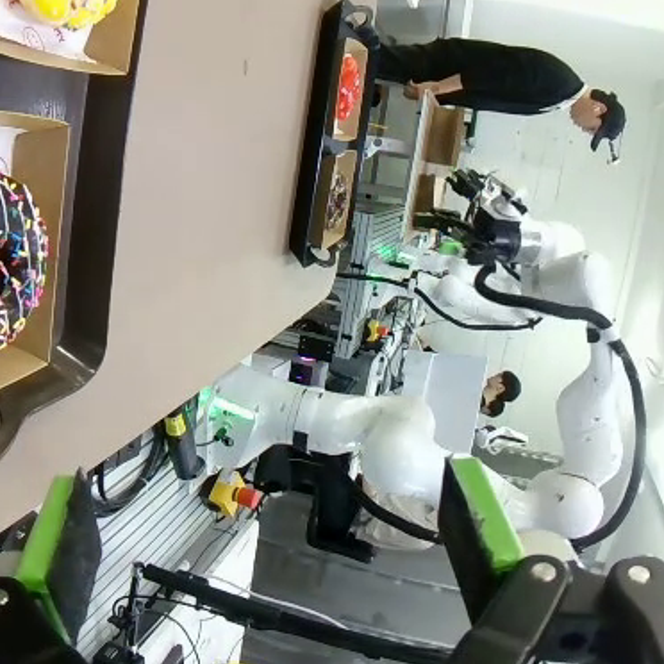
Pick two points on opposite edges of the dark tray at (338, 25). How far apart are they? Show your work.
Actual size ≈ 40.4 cm
Opposite edges: (316, 262), (354, 6)
Size in pixels = sqrt((354 - 316)^2 + (262 - 6)^2) = 259 px
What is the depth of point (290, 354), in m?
2.89
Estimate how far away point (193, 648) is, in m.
1.07
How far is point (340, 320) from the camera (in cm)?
275.3
